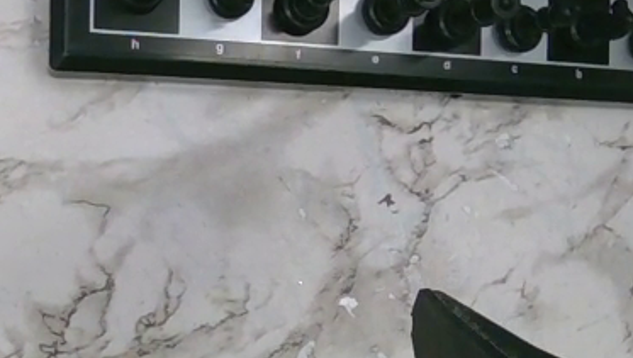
In this image, the depth of the surface at (155, 75) is roughly 27.1 centimeters.
Along the optical axis, the surface at (465, 141) is offset behind the surface at (209, 67) by 5.6 centimeters.
The surface at (384, 257) is at a depth of 31.8 centimeters.
The distance between the lens and the surface at (341, 168) is 31.2 centimeters.
In this image, the depth of the surface at (518, 124) is roughly 34.2 centimeters.
Seen from the camera, the surface at (496, 145) lies at a depth of 33.7 centimeters.
